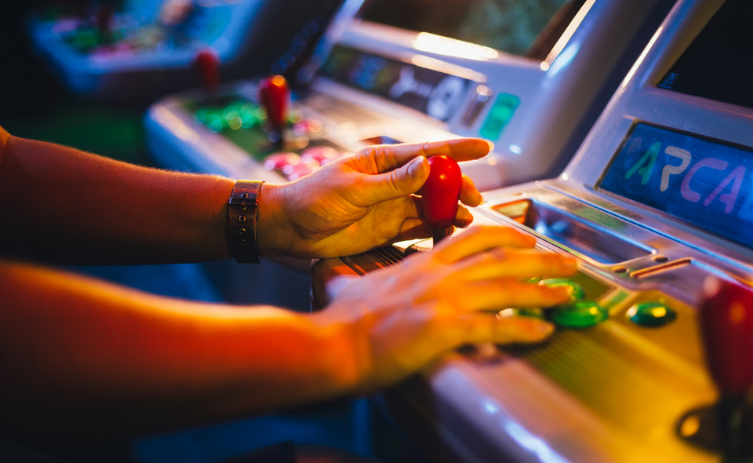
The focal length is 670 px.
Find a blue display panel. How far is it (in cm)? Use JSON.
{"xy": [398, 82], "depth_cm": 70.2}
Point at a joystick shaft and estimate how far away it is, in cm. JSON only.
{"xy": [275, 104], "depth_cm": 64.4}
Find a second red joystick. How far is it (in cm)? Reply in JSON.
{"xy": [441, 195], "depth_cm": 39.8}
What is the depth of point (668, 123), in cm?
45.0
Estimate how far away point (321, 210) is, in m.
0.437
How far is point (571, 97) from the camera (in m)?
0.543
